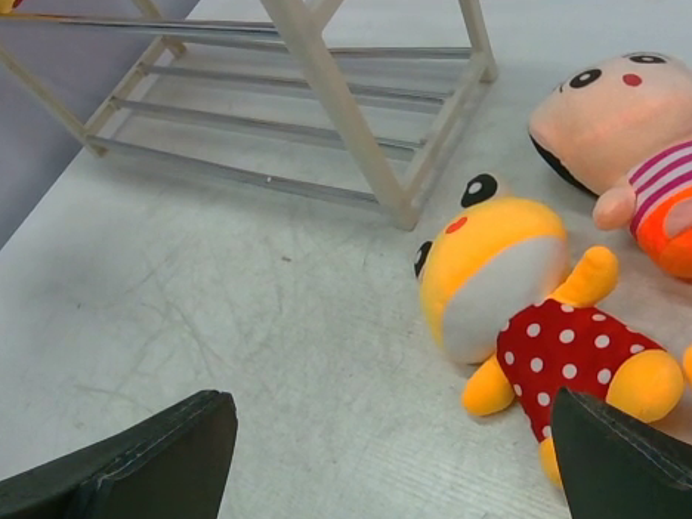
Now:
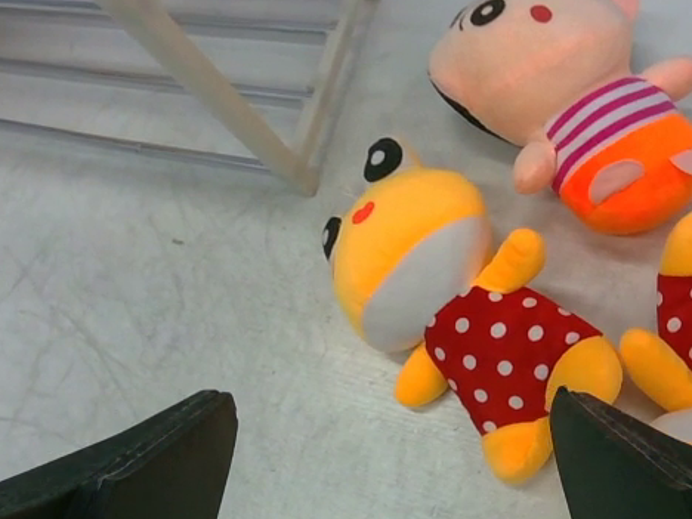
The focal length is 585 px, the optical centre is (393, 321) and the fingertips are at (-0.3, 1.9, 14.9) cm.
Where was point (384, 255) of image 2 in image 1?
[470, 258]
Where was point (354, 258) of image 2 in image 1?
[443, 260]
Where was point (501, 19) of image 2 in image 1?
[597, 83]
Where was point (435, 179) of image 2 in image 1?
[523, 204]
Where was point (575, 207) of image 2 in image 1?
[651, 245]
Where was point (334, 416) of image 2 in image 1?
[401, 419]
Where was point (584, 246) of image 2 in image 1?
[658, 291]
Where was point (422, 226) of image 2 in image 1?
[507, 237]
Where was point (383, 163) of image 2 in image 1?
[479, 192]
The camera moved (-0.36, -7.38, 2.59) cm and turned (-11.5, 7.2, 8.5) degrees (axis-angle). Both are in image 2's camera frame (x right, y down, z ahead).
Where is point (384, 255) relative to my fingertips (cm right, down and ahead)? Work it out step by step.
Match in image 1: (470, 258)
Lens distortion: small
Corrected for the turn = (470, 258) rotated by (11.5, -7.2, -8.5) degrees = (378, 130)
Disparity in y = 130 − 255 = -125 px
Pixels from centre = 130 − 321 = -191 px
Depth = (focal length × move down − pixels from centre × move ahead) ÷ disparity = (585 × (-7.38) − (-191) × 2.59) ÷ (-125) = (-4317.3 − (-494.69)) ÷ (-125) = -3822.61 ÷ (-125) = 30.6 cm
Right of the camera = (x − centre x) × depth ÷ focal length = (384 − 393) × 30.6 ÷ 585 = -0.5 cm
Down from the camera = (y − centre y) × depth ÷ focal length = (255 − 321) × 30.6 ÷ 585 = -3.5 cm
From the fingertips = (right, down, depth) − fingertips = (-0.5, -3.5, 30.6) − (-0.3, 1.9, 14.9) = (-0.2, -5.4, 15.7) cm
Between the fingers? no
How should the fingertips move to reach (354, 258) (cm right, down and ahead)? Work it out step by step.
Match in image 1: (443, 260)
Lens distortion: small
Corrected for the turn = (443, 260) rotated by (11.5, -7.2, -8.5) degrees = (351, 136)
Disparity in y = 136 − 258 = -122 px
Pixels from centre = 136 − 321 = -185 px
Depth = (focal length × move down − pixels from centre × move ahead) ÷ disparity = (585 × (-7.38) − (-185) × 2.59) ÷ (-122) = (-4317.3 − (-479.15)) ÷ (-122) = -3838.15 ÷ (-122) = 31.5 cm
Right of the camera = (x − centre x) × depth ÷ focal length = (354 − 393) × 31.5 ÷ 585 = -2.1 cm
Down from the camera = (y − centre y) × depth ÷ focal length = (258 − 321) × 31.5 ÷ 585 = -3.4 cm
From the fingertips = (right, down, depth) − fingertips = (-2.1, -3.4, 31.5) − (-0.3, 1.9, 14.9) = (-1.8, -5.3, 16.6) cm
Between the fingers? no
